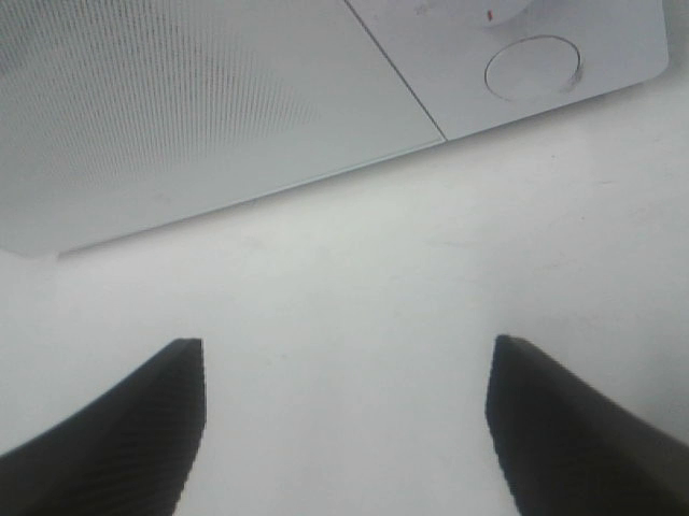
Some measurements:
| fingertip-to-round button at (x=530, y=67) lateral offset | right by 7 cm |
